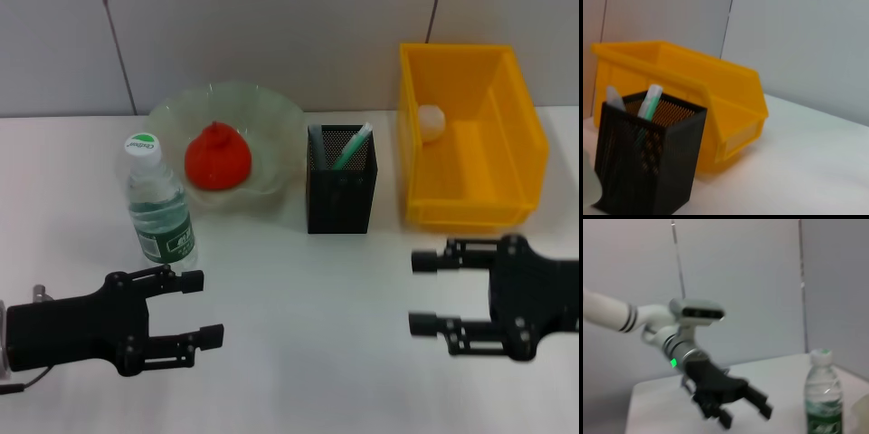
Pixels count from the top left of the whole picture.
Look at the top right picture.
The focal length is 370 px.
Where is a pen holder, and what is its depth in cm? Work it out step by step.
Pixel: (644, 156)
Endpoints: (597, 149), (696, 162)
Span in pixels = √((696 − 597)² + (162 − 149)²) = 100 px
True span ≈ 9.7 cm
Distance = focal length × true span ÷ span in pixels = 370 × 9.7 ÷ 100 = 35.9 cm
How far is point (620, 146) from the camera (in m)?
0.343
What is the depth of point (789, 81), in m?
0.904
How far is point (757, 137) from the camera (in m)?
0.547
